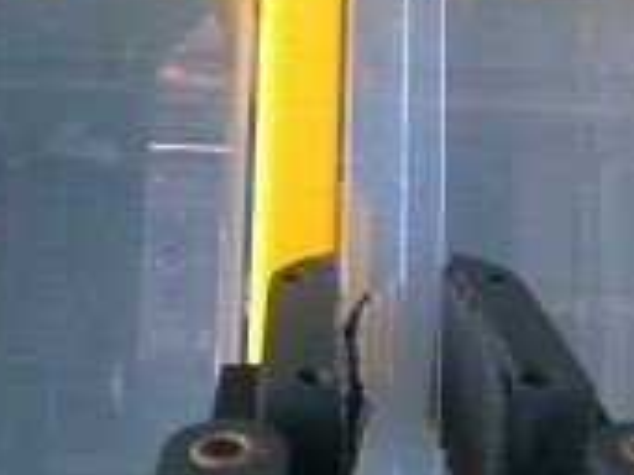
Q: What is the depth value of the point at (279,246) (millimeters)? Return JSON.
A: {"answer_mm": 107}
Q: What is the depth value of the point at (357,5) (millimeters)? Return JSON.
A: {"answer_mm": 117}
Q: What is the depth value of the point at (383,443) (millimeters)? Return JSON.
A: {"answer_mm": 88}
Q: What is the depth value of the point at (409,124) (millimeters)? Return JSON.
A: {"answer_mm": 97}
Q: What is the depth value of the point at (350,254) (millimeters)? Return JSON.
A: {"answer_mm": 96}
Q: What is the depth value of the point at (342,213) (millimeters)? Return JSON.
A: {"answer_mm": 99}
